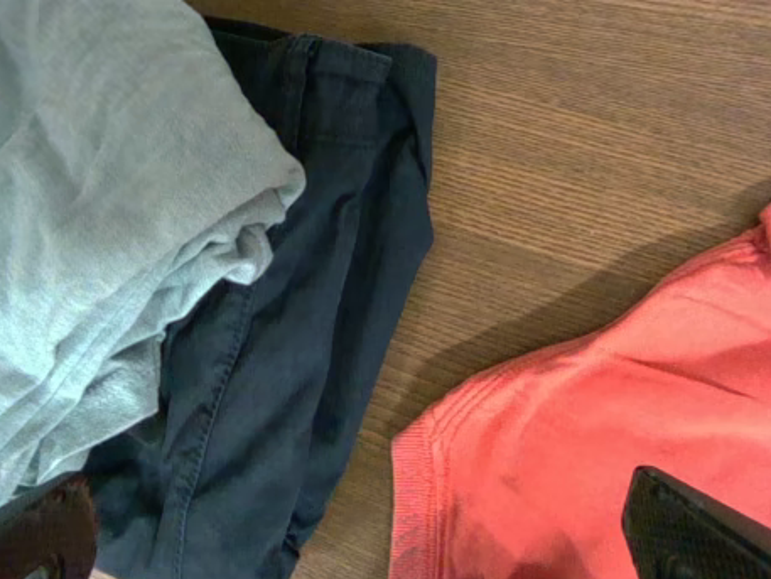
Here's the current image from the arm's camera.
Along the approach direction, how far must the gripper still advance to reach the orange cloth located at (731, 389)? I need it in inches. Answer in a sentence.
Along where the gripper points, the separation between its tips and the orange cloth is 4.2 inches.
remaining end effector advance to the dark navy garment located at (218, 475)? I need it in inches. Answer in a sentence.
Moving straight along its axis, the tool tip reaches the level of the dark navy garment located at (218, 475) after 3.4 inches.
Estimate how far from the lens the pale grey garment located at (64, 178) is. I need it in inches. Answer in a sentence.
The range from the camera to the pale grey garment located at (64, 178) is 7.1 inches.
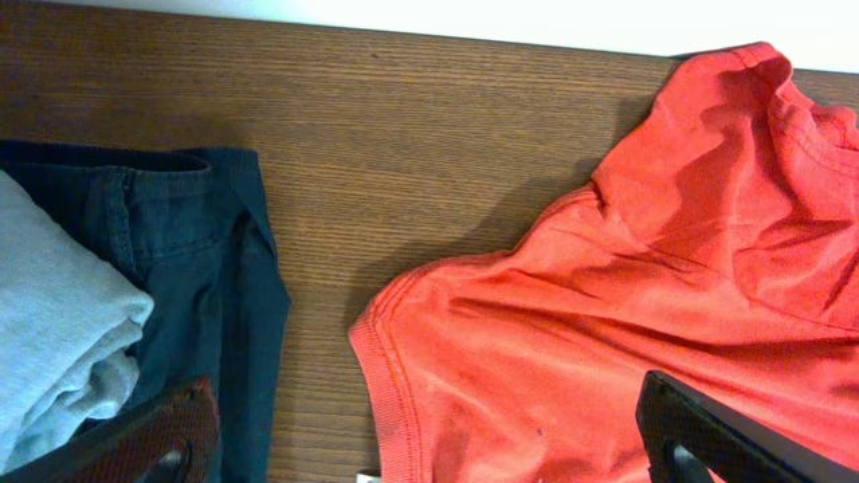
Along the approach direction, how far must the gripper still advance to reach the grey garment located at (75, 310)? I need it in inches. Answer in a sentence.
Along where the gripper points, the separation between its tips and the grey garment located at (75, 310) is 2.3 inches.
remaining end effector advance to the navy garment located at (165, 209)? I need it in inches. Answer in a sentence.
Moving straight along its axis, the tool tip reaches the level of the navy garment located at (165, 209) after 4.1 inches.
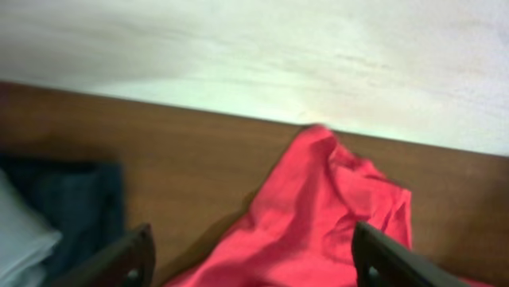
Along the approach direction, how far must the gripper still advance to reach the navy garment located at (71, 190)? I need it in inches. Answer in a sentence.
Along where the gripper points, the separation between its tips and the navy garment located at (71, 190) is 4.6 inches.
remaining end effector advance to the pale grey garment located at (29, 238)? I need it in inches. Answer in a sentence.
Moving straight along its axis, the tool tip reaches the level of the pale grey garment located at (29, 238) after 2.9 inches.
